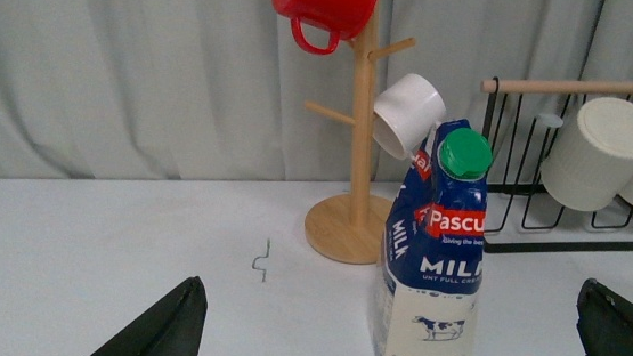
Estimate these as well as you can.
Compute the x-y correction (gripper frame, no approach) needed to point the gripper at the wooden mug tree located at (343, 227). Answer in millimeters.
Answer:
Shift 6 mm left and 235 mm down.
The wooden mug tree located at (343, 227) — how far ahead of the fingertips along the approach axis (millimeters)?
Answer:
That'd be 354 mm.
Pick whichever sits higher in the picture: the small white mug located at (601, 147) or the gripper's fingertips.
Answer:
In the picture, the small white mug located at (601, 147) appears higher than the gripper's fingertips.
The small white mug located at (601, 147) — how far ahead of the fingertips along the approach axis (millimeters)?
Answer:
That'd be 298 mm.
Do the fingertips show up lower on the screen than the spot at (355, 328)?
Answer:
No.
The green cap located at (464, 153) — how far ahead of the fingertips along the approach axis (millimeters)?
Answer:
That'd be 168 mm.
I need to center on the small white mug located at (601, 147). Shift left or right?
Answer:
My answer: right.
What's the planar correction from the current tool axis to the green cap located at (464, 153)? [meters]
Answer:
Go 0.065 m right and 0.050 m down.
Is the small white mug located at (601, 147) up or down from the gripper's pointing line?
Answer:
Move down.
